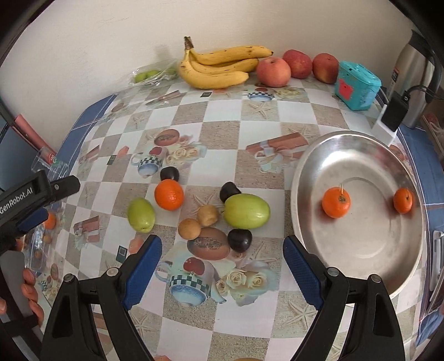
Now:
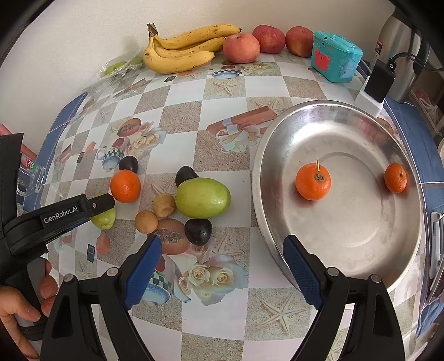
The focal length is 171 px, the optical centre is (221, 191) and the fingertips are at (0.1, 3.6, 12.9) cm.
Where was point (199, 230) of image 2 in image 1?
[242, 239]
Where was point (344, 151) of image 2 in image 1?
[361, 176]
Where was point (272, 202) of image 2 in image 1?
[303, 218]
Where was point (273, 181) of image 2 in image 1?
[304, 200]
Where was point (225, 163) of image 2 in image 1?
[263, 182]
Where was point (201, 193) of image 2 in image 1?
[249, 206]
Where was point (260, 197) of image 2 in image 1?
[296, 213]
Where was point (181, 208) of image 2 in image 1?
[228, 218]
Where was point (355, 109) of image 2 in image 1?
[373, 139]
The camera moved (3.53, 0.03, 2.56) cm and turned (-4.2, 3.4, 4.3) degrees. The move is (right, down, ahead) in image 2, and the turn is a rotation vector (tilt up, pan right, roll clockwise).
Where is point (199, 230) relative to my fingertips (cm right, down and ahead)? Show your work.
Same point in image 1: (242, 239)
Lens distortion: small
Without the rotation = (242, 239) rotated by (4.2, -3.4, -4.3) degrees = (234, 224)
Shift in x = 234 − 199 = 35 px
Pixels from centre = 234 − 221 = 13 px
Depth = (focal length × move right − pixels from centre × move ahead) ÷ shift = (171 × 3.53 − 13 × 2.56) ÷ 35 = (603.63 − 33.28) ÷ 35 = 570.35 ÷ 35 = 16.3 cm
Right of the camera ≈ -2.1 cm
Down from the camera ≈ 3.9 cm
From the fingertips = (right, down, depth) − fingertips = (-2.1, 3.9, 16.3) − (0.1, 3.6, 12.9) = (-2.2, 0.3, 3.4) cm
If I closed now, would that point be between the fingertips? no
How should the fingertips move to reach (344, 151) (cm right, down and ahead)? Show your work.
Same point in image 1: (361, 176)
Lens distortion: too large to triangulate
Estimated depth ≈ 17.1 cm
Right of the camera ≈ 15.8 cm
Down from the camera ≈ -5.1 cm
From the fingertips = (right, down, depth) − fingertips = (15.8, -5.1, 17.1) − (0.1, 3.6, 12.9) = (15.7, -8.7, 4.2) cm
If I closed now, would that point be between the fingertips? no
